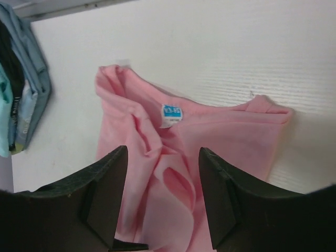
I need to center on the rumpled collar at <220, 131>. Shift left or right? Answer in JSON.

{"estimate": "right"}

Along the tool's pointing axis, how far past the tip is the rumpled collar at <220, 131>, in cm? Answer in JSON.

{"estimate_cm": 3.5}

